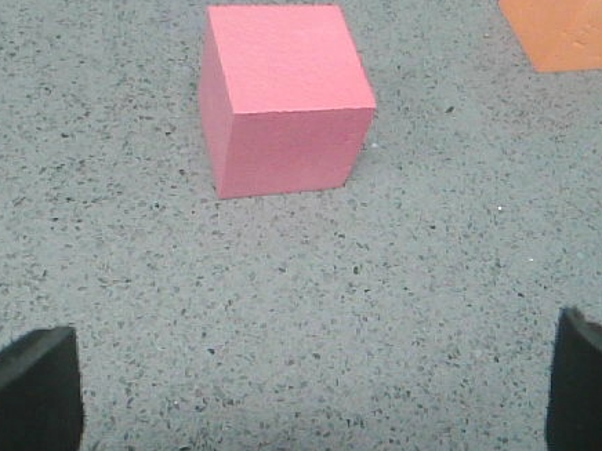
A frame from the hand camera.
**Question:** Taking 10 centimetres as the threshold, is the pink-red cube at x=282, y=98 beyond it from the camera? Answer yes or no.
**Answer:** Yes.

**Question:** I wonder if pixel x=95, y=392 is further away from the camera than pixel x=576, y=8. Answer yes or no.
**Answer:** No.

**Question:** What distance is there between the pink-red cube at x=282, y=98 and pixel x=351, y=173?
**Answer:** It comes to 7.2 centimetres.

